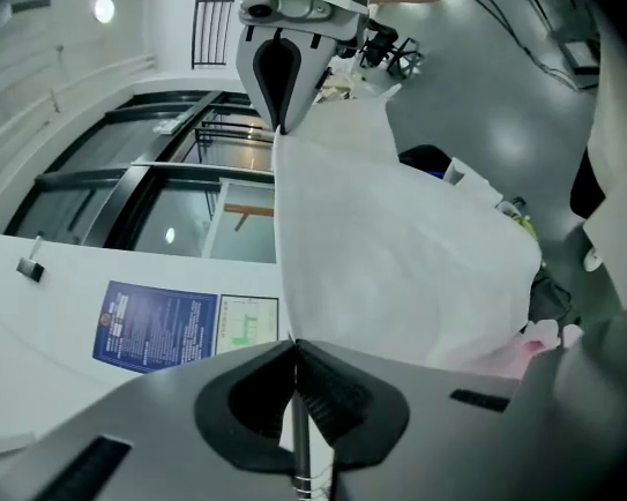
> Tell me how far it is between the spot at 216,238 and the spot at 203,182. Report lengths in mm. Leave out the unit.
623
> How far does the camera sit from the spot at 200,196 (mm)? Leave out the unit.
1241
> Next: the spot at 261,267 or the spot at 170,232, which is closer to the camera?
spot at 261,267
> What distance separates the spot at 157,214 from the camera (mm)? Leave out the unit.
1029
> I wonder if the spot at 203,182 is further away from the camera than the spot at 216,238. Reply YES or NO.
YES.
